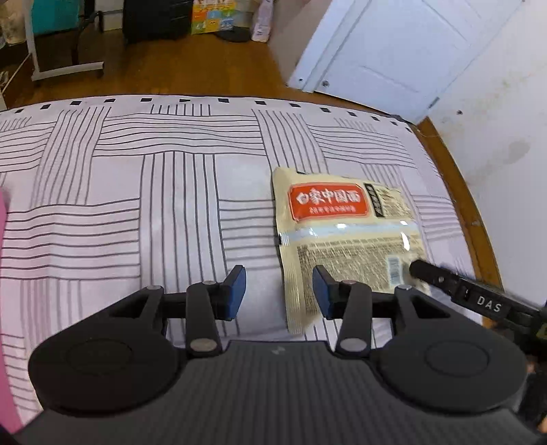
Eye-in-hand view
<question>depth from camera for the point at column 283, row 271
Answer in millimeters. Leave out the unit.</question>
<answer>227</answer>
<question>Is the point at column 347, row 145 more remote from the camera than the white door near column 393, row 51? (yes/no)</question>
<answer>no</answer>
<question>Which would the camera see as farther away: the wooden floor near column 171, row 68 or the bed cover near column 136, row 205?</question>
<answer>wooden floor</answer>
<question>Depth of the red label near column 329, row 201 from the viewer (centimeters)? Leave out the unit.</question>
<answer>23.7</answer>
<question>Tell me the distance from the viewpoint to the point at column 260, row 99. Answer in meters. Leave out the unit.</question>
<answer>0.365</answer>
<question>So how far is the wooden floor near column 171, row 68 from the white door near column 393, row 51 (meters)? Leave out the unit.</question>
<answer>1.068</answer>
